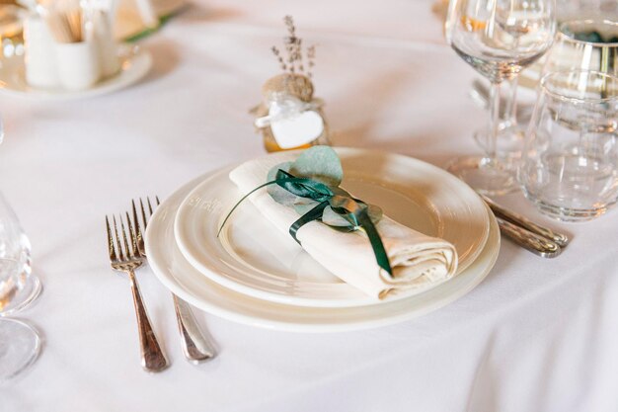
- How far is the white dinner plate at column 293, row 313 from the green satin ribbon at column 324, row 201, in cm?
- 11.4 cm
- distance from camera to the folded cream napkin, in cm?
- 79.7 cm
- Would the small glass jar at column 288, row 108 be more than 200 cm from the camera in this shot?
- nope
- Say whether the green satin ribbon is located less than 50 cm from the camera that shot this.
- nope
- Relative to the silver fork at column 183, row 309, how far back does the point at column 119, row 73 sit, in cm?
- 44.3 cm
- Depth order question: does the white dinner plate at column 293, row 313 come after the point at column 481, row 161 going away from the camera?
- nope
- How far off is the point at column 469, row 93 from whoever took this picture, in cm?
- 119.6 cm
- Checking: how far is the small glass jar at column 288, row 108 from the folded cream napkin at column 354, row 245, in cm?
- 27.0 cm
